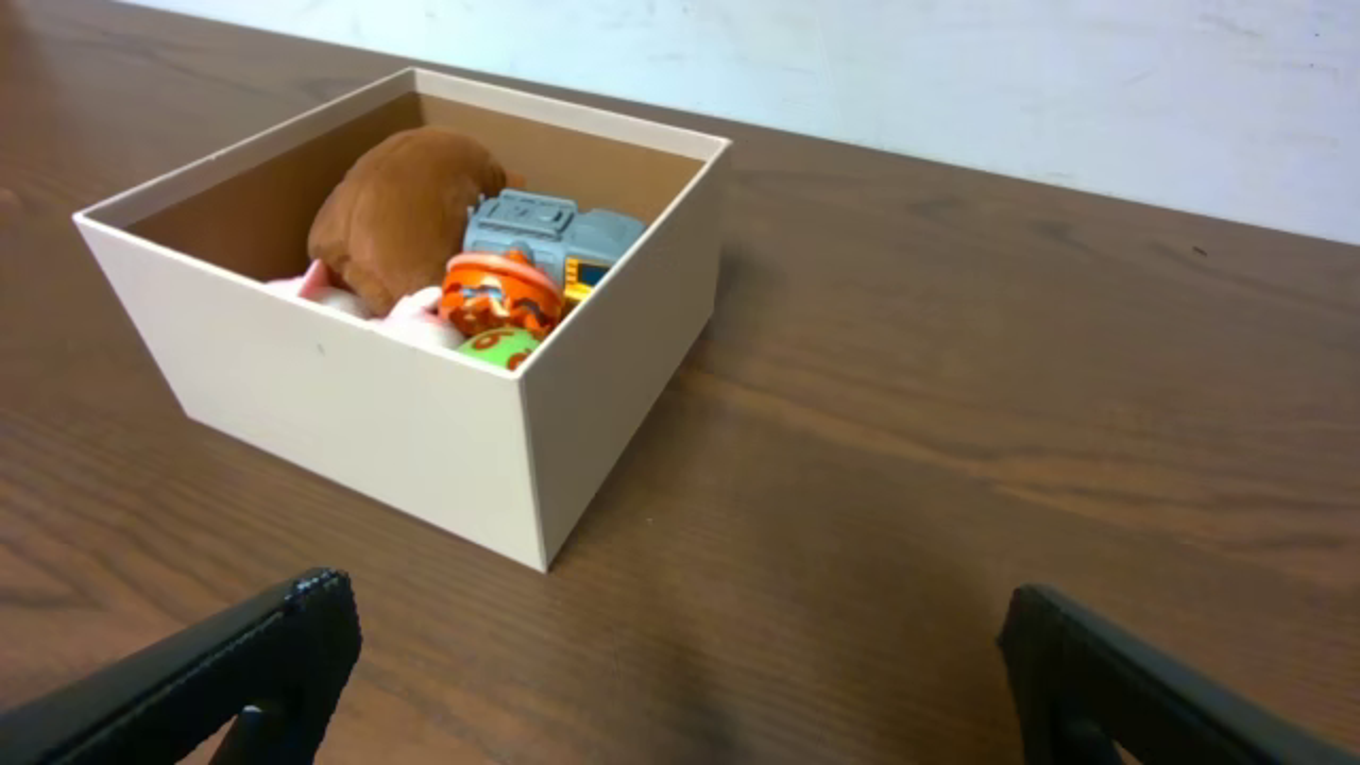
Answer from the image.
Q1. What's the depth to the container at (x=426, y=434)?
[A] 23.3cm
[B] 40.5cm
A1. [A]

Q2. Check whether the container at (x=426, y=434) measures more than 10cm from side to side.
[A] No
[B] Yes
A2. [B]

